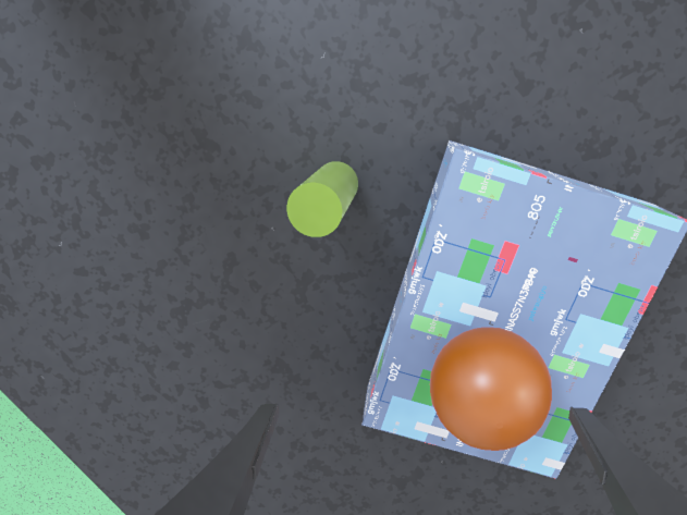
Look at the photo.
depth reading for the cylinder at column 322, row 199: 9.7 inches
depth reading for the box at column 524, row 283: 10.9 inches
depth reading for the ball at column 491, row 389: 9.2 inches
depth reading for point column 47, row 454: 51.6 inches
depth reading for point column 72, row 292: 14.8 inches
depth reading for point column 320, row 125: 12.2 inches
